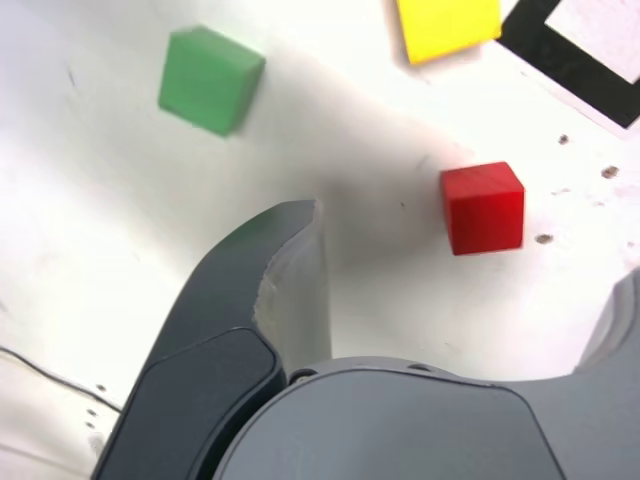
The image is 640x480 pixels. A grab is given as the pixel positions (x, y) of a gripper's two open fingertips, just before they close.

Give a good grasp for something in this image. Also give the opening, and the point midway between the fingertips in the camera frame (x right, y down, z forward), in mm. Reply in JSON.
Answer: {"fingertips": [[425, 207], [528, 193]], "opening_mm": 63, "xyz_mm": [100, -25, 247]}

